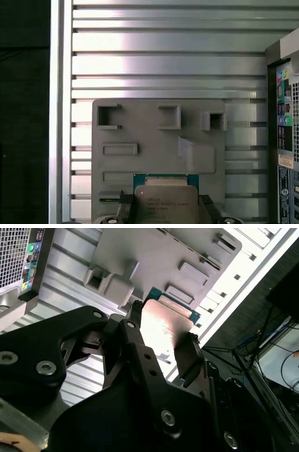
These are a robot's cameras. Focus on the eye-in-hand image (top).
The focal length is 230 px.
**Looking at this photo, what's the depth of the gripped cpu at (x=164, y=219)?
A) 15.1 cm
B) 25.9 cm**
A) 15.1 cm

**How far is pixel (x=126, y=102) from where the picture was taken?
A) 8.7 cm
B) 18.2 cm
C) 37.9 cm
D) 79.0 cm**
C) 37.9 cm

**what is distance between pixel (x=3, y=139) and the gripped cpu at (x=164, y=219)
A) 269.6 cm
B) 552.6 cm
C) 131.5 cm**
C) 131.5 cm

